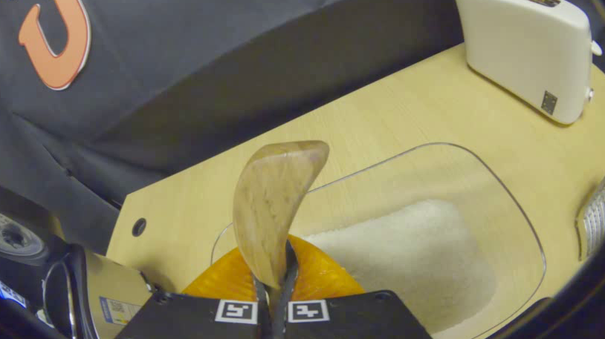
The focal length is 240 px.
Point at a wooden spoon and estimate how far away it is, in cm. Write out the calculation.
Location: (282, 169)
Edge pixels: (233, 200), (292, 221)
Apparent span = √((292 - 233)² + (221 - 200)²) = 63 px
Physical span ≈ 2.5 cm
Distance = focal length · physical span / apparent span = 240 · 2.5 / 63 = 9.5 cm
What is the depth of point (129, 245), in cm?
44.8
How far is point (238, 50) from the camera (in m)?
0.356
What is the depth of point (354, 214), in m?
0.252
